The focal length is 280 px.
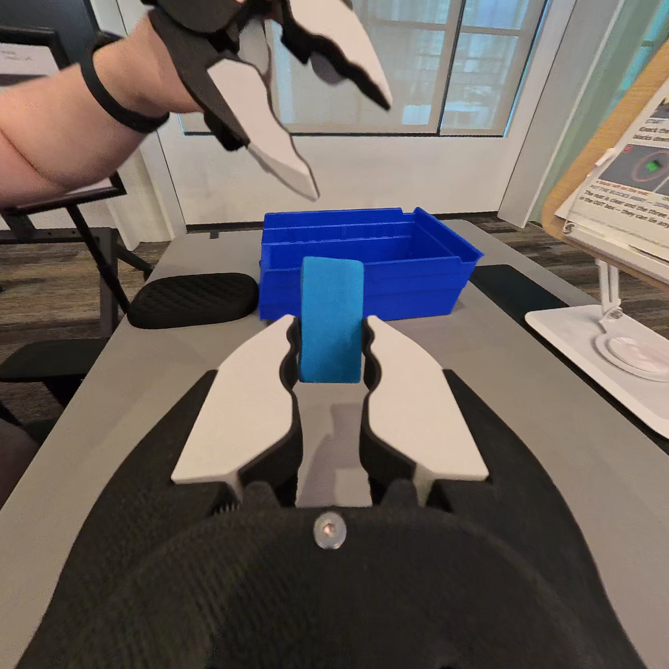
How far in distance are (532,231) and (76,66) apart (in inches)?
141.51

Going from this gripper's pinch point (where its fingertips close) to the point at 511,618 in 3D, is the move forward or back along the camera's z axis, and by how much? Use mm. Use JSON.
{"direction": "back", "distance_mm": 104}

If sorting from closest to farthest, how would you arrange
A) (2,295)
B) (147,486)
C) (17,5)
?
(147,486), (17,5), (2,295)

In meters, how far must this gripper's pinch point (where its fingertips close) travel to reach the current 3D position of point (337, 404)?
0.18

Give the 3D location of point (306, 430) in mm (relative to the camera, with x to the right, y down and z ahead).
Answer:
(-28, 95, 279)

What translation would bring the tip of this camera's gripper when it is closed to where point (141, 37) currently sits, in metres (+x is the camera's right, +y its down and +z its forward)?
(-0.140, -0.211, 0.060)

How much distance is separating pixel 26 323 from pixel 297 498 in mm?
2120

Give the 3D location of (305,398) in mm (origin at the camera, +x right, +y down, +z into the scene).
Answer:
(-32, 70, 309)

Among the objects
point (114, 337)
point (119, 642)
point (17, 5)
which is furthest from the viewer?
point (17, 5)

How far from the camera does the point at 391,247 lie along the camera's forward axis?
0.55 metres

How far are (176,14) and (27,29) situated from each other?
0.78 meters

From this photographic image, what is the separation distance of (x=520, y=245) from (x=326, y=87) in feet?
7.12

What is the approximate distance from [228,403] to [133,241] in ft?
9.41

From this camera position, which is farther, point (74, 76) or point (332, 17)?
point (74, 76)

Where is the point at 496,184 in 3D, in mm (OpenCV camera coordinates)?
(1745, -1614, 3020)

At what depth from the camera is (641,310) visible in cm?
176.9

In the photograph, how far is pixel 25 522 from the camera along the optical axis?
0.705 ft

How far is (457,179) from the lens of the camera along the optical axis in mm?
2910

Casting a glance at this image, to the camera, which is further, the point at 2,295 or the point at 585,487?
the point at 2,295

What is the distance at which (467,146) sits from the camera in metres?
2.73

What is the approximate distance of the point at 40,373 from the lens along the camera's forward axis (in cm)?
47.0

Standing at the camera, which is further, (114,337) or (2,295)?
(2,295)

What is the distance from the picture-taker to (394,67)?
2.33 m

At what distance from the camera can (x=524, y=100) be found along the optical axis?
258.9cm

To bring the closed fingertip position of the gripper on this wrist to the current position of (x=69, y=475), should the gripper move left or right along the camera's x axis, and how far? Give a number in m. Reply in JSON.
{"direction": "left", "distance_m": 0.228}

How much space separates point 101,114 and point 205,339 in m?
0.24

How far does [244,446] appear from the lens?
2.72 inches
